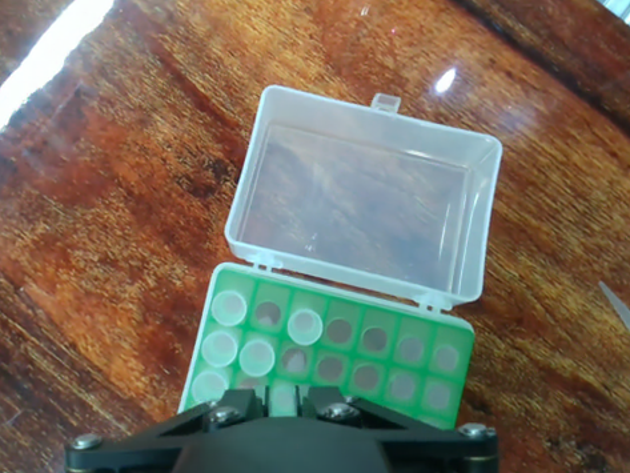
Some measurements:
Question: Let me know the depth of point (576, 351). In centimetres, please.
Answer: 41.9 cm

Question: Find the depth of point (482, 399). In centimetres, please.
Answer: 41.5 cm

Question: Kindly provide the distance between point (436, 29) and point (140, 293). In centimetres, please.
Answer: 27.2 cm

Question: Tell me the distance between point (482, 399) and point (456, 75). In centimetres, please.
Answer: 22.2 cm

